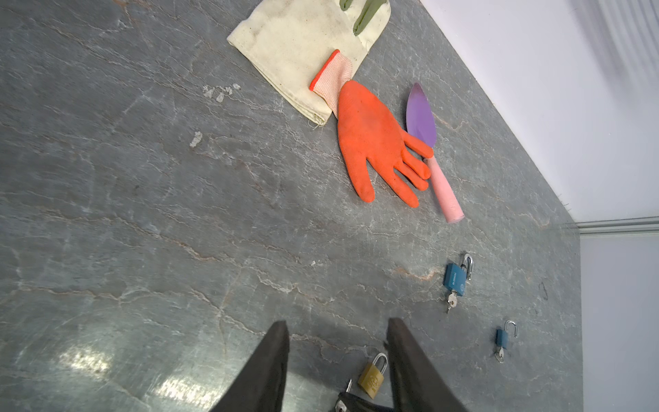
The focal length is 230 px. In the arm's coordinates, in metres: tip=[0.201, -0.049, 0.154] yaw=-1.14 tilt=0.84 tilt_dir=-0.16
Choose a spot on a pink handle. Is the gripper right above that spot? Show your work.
Pink handle: at (449, 205)
Where the gripper would land: (248, 290)
Error right in the picture ~ 0.272 m
Error up in the picture ~ 0.096 m
Picture right, in the arm's axes = (cos(yaw), sin(yaw)) = (cos(-1.14), sin(-1.14)) = (0.418, -0.909)
Picture up, in the arm's axes = (-sin(yaw), cos(yaw)) = (0.909, 0.418)
Move = error right * picture right + error up * picture up = 0.272 * (0.418, -0.909) + 0.096 * (0.909, 0.418) = (0.201, -0.207) m
New position = tip + move = (0.201, -0.049) + (0.201, -0.207) = (0.402, -0.256) m
Length of the move = sqrt(0.201**2 + (-0.207)**2) = 0.289 m
Lined up (within 0.02 m)? 0.289 >= 0.02, so no
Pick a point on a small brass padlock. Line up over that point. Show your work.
Small brass padlock: at (371, 378)
Where the gripper would land: (248, 290)
Error right in the picture ~ 0.134 m
Error up in the picture ~ -0.094 m
Picture right, in the arm's axes = (cos(yaw), sin(yaw)) = (cos(-1.14), sin(-1.14)) = (0.418, -0.909)
Picture up, in the arm's axes = (-sin(yaw), cos(yaw)) = (0.909, 0.418)
Move = error right * picture right + error up * picture up = 0.134 * (0.418, -0.909) + (-0.094) * (0.909, 0.418) = (-0.029, -0.161) m
New position = tip + move = (0.201, -0.049) + (-0.029, -0.161) = (0.172, -0.210) m
Length of the move = sqrt((-0.029)**2 + (-0.161)**2) = 0.164 m
Lined up before moving (within 0.02 m)? 0.164 >= 0.02, so no
